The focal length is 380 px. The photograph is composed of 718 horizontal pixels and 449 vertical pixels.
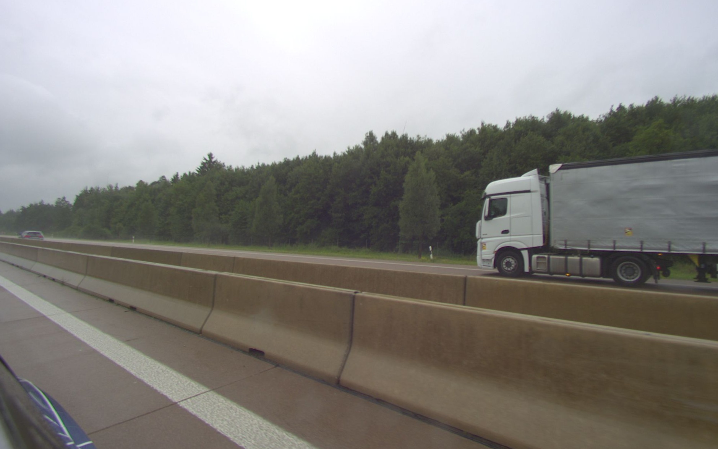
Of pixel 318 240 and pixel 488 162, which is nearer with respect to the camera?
pixel 488 162

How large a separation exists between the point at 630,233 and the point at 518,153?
35558mm

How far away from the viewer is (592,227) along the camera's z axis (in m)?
12.7

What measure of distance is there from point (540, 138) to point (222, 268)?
1718 inches

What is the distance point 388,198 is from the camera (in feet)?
168

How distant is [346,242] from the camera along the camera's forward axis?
5837 cm

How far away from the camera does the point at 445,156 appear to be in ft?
169

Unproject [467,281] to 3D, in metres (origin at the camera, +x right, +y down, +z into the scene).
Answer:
(3.68, 1.88, 13.01)

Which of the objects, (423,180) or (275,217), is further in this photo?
(275,217)

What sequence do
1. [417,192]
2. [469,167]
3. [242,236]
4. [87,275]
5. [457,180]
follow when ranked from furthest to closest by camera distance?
[242,236], [469,167], [457,180], [417,192], [87,275]

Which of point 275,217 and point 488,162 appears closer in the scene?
point 488,162

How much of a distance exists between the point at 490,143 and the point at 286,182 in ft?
139

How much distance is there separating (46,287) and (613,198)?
1661cm

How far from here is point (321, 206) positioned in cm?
6124

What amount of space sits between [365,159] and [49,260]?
48475 millimetres

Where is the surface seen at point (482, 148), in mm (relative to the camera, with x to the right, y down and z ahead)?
(17099, -10267, 53121)

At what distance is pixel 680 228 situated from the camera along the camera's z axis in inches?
440

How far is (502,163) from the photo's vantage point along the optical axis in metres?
46.1

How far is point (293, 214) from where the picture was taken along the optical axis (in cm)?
6536

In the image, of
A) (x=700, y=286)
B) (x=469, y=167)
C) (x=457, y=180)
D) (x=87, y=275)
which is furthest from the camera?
(x=469, y=167)

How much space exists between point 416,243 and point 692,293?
42.7 meters

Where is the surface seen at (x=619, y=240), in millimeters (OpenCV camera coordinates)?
(8225, 498, 12090)

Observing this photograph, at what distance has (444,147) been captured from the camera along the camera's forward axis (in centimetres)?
5588
